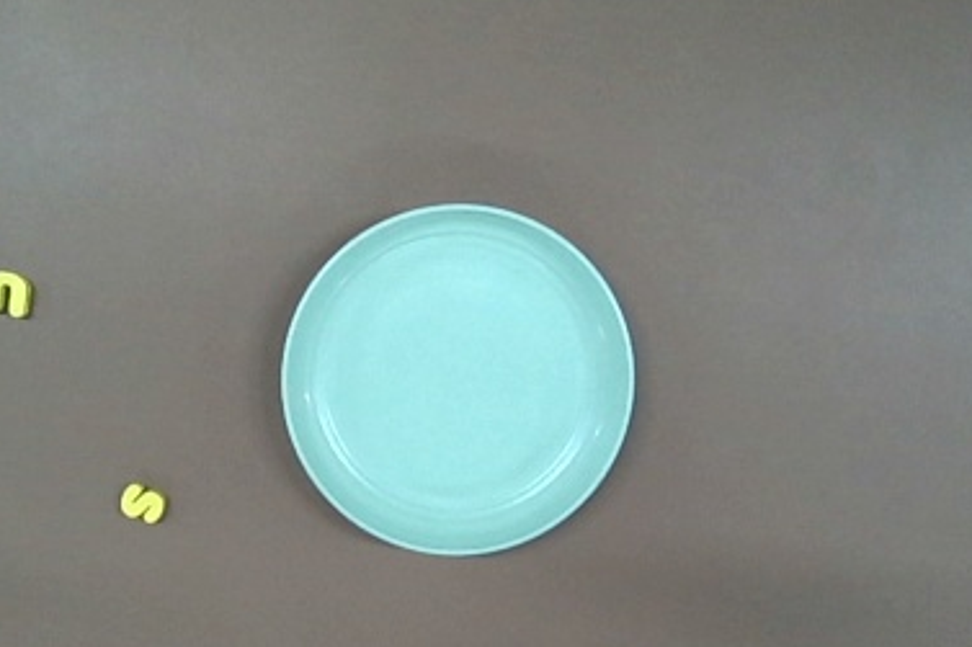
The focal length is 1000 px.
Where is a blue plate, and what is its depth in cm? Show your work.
Location: (457, 362)
Opposite edges: (282, 378), (632, 378)
Span in the image = 632 - 282 = 350 px
Actual span: about 19.8 cm
Depth = focal length * actual span / span in the image = 1000 * 19.8 / 350 = 56.6 cm
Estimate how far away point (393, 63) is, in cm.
55.5
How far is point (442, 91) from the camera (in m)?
0.558
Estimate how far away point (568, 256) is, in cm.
55.5
